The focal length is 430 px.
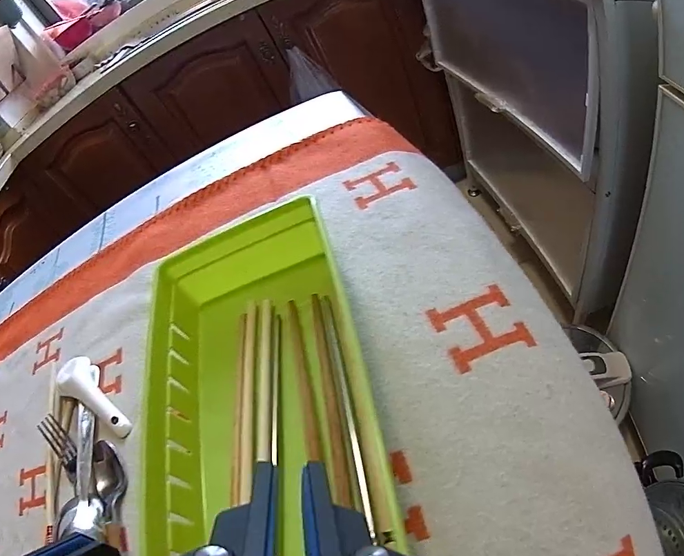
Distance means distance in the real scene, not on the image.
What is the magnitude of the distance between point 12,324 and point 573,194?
2.908ft

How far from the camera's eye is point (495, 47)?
2.197 feet

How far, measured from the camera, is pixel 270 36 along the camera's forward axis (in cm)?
88.0

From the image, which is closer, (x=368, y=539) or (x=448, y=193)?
(x=368, y=539)

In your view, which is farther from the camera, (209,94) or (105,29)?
(105,29)

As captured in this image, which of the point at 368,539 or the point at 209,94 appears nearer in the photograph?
the point at 368,539

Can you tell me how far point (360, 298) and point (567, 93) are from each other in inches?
20.83

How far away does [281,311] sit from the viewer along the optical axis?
269 mm

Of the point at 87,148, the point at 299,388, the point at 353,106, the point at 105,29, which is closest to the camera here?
the point at 299,388

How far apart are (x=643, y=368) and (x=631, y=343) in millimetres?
51

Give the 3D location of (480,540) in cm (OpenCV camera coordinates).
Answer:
(6.4, 10.9, 15.0)

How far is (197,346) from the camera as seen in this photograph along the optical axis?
268 millimetres

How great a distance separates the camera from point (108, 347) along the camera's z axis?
0.312 m

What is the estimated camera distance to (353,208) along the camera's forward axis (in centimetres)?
31.6

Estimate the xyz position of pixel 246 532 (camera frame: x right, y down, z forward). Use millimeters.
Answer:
(-20, 54, 77)

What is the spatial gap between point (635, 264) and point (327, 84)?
768 millimetres

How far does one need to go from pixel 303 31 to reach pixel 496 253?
0.877 m

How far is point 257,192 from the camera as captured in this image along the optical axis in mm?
376

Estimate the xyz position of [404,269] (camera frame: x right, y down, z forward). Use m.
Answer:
(0.039, -0.006, 0.263)

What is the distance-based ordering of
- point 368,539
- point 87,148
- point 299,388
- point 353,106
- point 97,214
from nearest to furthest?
point 368,539 < point 299,388 < point 353,106 < point 87,148 < point 97,214

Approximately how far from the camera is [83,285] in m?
0.393

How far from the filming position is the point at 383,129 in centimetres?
38.6

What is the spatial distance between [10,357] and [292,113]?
1.442 feet
